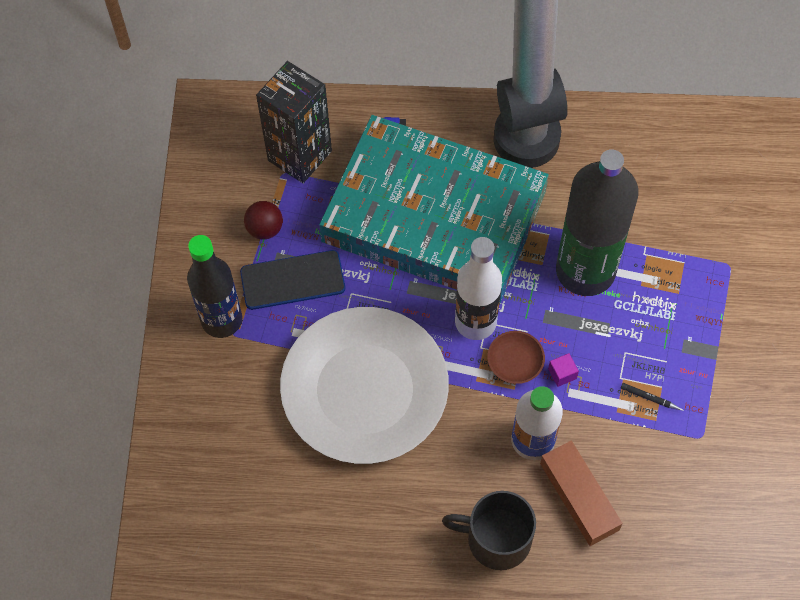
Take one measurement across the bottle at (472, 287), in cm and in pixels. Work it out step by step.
Physical size ≈ 5.9 cm
Edge pixels: (457, 287), (500, 289)
Size in the image = √((500 − 457)² + (289 − 287)²) = 43 px
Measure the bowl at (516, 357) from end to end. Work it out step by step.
Physical size ≈ 7.9 cm
Edge pixels: (488, 357), (544, 357)
Size in the image = 544 − 488 = 56 px
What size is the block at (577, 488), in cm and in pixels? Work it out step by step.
Physical size ≈ 13.6 cm
Edge pixels: (554, 449), (607, 536)
Size in the image = √((607 − 554)² + (536 − 449)²) = 102 px
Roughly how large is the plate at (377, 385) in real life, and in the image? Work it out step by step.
Physical size ≈ 23.3 cm
Edge pixels: (280, 385), (448, 385)
Size in the image = 448 − 280 = 168 px
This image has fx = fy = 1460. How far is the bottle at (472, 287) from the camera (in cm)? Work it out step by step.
Distance from the camera = focal length × physical size / size in the image = 1460 × 5.9 / 43 = 200.3 cm
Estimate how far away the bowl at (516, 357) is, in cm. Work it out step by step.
Distance from the camera = focal length × physical size / size in the image = 1460 × 7.9 / 56 = 206.0 cm
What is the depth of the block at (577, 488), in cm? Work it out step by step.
Distance from the camera = focal length × physical size / size in the image = 1460 × 13.6 / 102 = 194.7 cm
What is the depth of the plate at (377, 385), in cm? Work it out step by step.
Distance from the camera = focal length × physical size / size in the image = 1460 × 23.3 / 168 = 202.5 cm
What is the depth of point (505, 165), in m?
2.133
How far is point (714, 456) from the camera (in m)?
2.001
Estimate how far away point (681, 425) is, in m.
2.020
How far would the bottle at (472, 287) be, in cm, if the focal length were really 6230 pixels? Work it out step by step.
Distance from the camera = focal length × physical size / size in the image = 6230 × 5.9 / 43 = 854.8 cm
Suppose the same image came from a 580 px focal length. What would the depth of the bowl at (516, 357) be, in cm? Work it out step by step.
Distance from the camera = focal length × physical size / size in the image = 580 × 7.9 / 56 = 81.8 cm
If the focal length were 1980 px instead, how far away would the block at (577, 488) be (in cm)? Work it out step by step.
Distance from the camera = focal length × physical size / size in the image = 1980 × 13.6 / 102 = 264.0 cm
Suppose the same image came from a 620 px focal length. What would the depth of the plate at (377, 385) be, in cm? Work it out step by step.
Distance from the camera = focal length × physical size / size in the image = 620 × 23.3 / 168 = 86.0 cm
